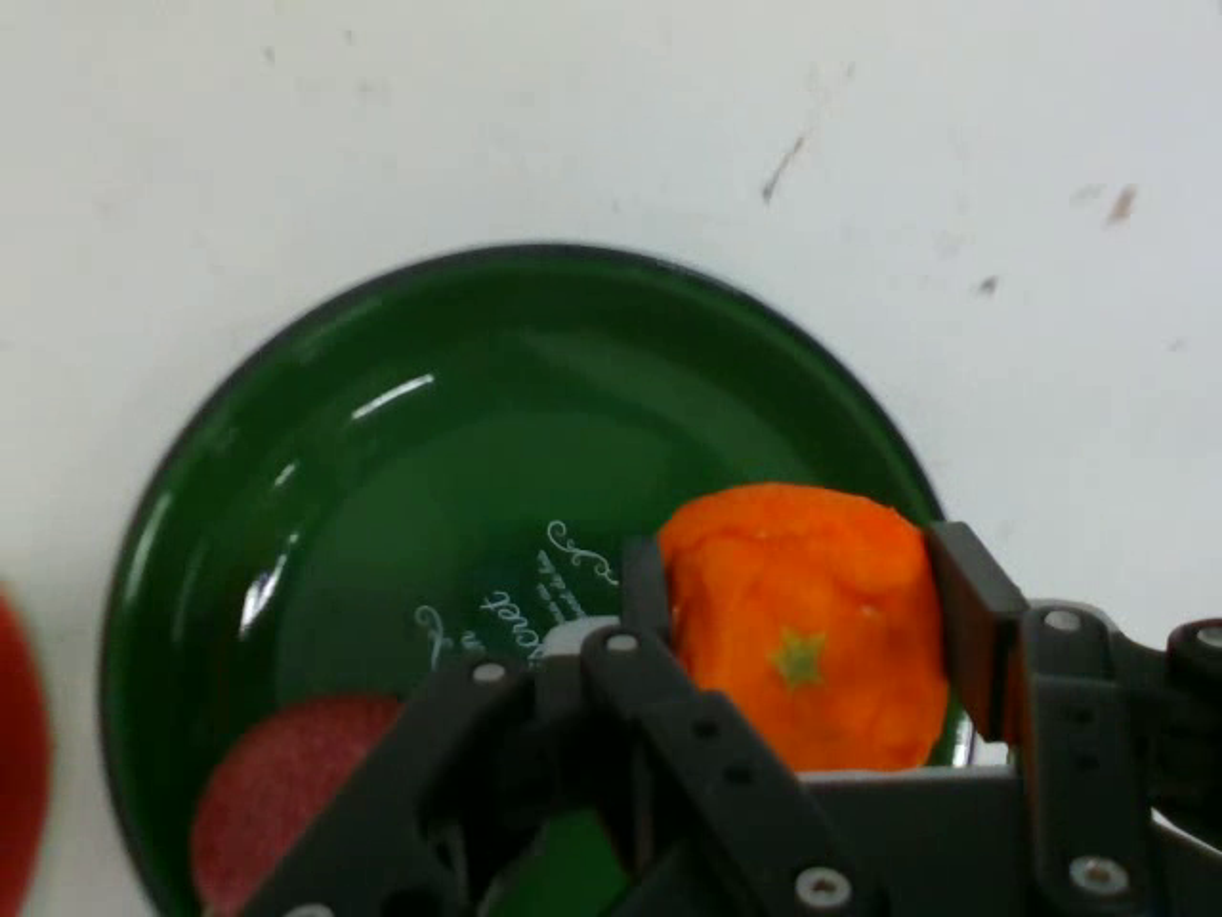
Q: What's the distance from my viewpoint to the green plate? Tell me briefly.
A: Estimated at 0.33 metres.
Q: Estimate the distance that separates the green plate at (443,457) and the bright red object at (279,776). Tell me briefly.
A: Roughly 0.10 metres in a straight line.
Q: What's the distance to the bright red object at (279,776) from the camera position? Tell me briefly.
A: Roughly 0.27 metres.
